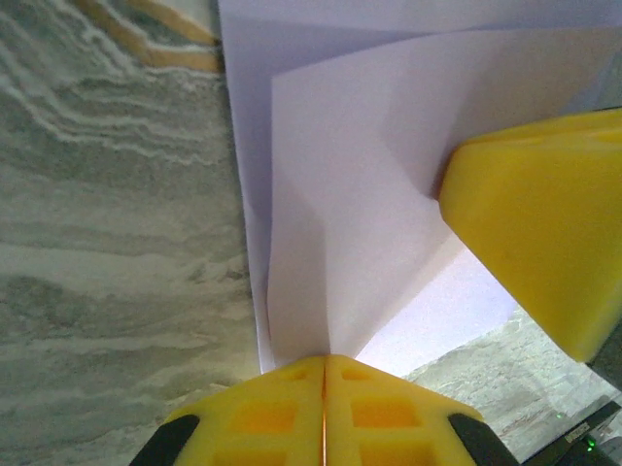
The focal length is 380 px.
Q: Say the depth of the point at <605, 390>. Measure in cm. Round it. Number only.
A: 36
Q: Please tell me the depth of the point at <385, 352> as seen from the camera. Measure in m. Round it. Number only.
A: 0.11
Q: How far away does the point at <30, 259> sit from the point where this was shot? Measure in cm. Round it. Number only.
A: 5
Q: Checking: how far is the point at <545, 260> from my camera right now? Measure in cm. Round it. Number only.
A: 6
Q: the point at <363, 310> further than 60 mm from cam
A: Yes
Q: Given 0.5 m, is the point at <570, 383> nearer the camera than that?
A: Yes
